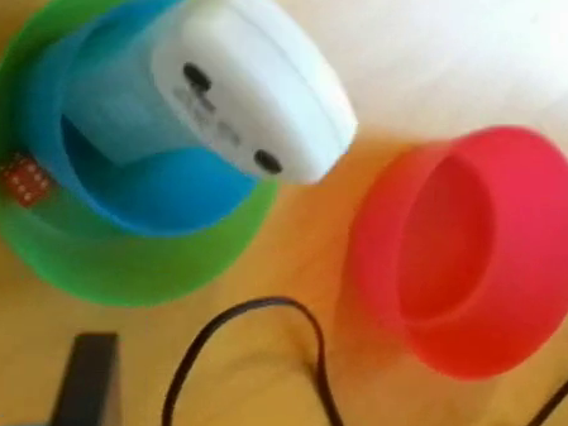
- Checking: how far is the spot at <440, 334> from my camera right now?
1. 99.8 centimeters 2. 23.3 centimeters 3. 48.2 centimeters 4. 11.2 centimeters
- 3. 48.2 centimeters
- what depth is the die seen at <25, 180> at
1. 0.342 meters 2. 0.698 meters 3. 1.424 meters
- 1. 0.342 meters
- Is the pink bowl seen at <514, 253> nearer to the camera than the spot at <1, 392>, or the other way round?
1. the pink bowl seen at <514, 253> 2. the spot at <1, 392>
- 2. the spot at <1, 392>
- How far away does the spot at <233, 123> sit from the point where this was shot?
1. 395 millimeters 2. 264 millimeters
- 2. 264 millimeters
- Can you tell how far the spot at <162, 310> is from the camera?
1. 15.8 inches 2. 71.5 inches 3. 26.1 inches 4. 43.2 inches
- 1. 15.8 inches
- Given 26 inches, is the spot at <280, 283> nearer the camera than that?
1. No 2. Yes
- 2. Yes
